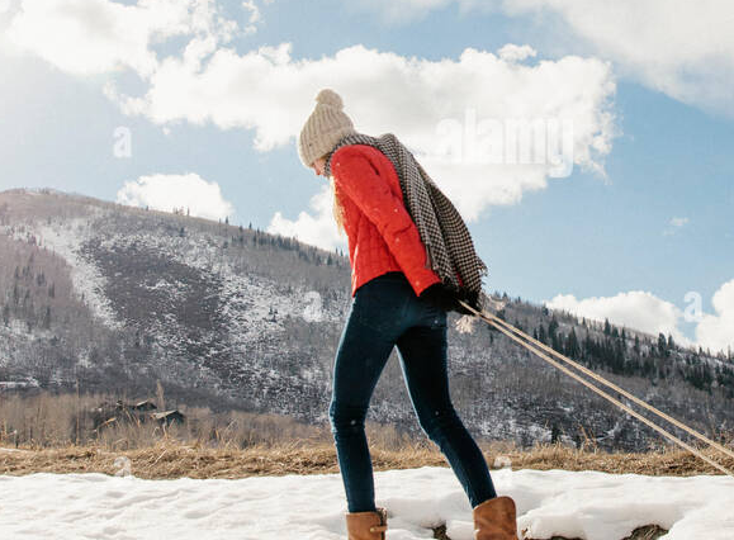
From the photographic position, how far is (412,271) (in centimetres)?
367

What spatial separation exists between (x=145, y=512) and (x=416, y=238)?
3.87 metres

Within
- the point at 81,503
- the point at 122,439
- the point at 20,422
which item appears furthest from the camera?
the point at 20,422

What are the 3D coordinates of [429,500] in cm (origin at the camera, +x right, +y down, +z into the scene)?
(52, 174, 612)

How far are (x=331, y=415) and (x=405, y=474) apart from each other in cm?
383

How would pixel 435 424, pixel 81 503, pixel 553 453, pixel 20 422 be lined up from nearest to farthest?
1. pixel 435 424
2. pixel 81 503
3. pixel 553 453
4. pixel 20 422

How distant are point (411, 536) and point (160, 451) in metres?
4.90

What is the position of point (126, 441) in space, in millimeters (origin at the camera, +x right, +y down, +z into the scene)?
(-3750, 2735, 13927)

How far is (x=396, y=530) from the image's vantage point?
5.74 metres

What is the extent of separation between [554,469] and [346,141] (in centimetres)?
480

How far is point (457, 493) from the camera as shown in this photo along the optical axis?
615 centimetres

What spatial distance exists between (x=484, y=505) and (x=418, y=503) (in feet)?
8.45

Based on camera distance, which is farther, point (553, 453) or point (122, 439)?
point (122, 439)

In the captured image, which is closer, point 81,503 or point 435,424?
point 435,424

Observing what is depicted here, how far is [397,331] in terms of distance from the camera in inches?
149

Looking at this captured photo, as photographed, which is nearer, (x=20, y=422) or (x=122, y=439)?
(x=122, y=439)

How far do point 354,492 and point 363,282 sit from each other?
1.00m

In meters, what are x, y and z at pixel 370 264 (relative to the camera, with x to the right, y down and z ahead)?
(0.05, -0.03, 3.81)

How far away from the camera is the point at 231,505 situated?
6.58 m

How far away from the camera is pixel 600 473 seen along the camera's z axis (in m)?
7.05

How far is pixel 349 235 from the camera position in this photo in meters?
4.02

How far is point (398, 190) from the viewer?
12.8ft

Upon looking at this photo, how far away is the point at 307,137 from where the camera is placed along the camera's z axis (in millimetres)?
4168
